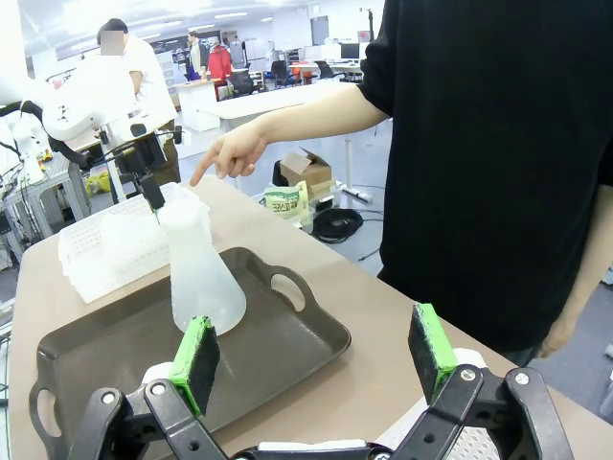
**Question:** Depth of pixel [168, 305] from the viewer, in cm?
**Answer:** 49.4

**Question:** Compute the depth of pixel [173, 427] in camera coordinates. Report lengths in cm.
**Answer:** 7.3

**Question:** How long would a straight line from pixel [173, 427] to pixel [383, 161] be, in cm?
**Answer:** 341.2

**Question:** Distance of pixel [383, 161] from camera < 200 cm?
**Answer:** no

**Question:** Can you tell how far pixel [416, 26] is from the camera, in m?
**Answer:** 0.386

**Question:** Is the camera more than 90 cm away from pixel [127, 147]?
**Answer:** no

